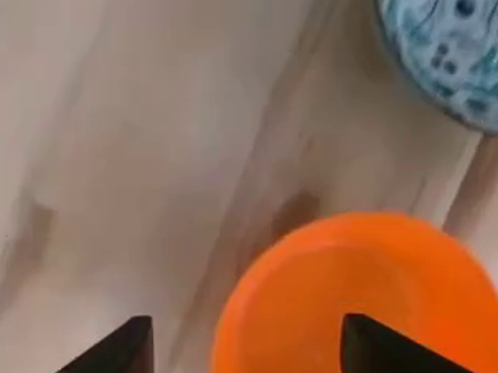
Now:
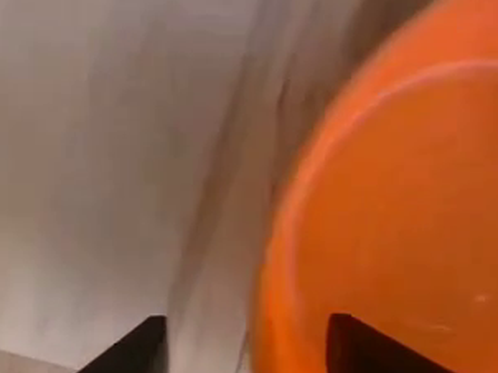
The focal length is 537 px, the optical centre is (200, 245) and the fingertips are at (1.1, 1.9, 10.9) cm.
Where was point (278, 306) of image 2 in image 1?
[229, 361]
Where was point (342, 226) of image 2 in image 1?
[265, 318]
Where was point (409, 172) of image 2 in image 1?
[301, 292]
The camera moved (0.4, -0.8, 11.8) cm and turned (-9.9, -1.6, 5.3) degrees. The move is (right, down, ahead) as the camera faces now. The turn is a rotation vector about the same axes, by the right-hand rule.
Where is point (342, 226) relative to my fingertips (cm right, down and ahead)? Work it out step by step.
In image 1: (265, 318)
Lens distortion: small
With the camera's turn undone = (265, 318) rotated by (9.9, 1.6, -5.3) degrees = (282, 218)
Disparity in x = 282 − 342 = -60 px
Pixels from centre = 282 − 200 = 82 px
Depth = (focal length × move right − pixels from centre × move ahead) / disparity = (537 × 0.4 − 82 × 11.8) / (-60) = (214.8 − 967.6) / (-60) = -752.8 / (-60) = 12.5 cm
Right of the camera = (x − centre x) × depth / focal length = (342 − 200) × 12.5 / 537 = 3.3 cm
Down from the camera = (y − centre y) × depth / focal length = (226 − 245) × 12.5 / 537 = -0.4 cm
Offset = (right, down, depth) − fingertips = (3.3, -0.4, 12.5) − (1.1, 1.9, 10.9) = (2.2, -2.3, 1.6) cm
Between the fingers? no
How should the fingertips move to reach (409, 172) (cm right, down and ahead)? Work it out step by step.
In image 1: (301, 292)
Lens distortion: small
With the camera's turn undone = (301, 292) rotated by (9.9, 1.6, -5.3) degrees = (316, 189)
Disparity in x = 316 − 409 = -93 px
Pixels from centre = 316 − 200 = 116 px
Depth = (focal length × move right − pixels from centre × move ahead) / disparity = (537 × 0.4 − 116 × 11.8) / (-93) = (214.8 − 1368.8) / (-93) = -1154 / (-93) = 12.4 cm
Right of the camera = (x − centre x) × depth / focal length = (409 − 200) × 12.4 / 537 = 4.8 cm
Down from the camera = (y − centre y) × depth / focal length = (172 − 245) × 12.4 / 537 = -1.7 cm
Offset = (right, down, depth) − fingertips = (4.8, -1.7, 12.4) − (1.1, 1.9, 10.9) = (3.7, -3.6, 1.5) cm
Between the fingers? no
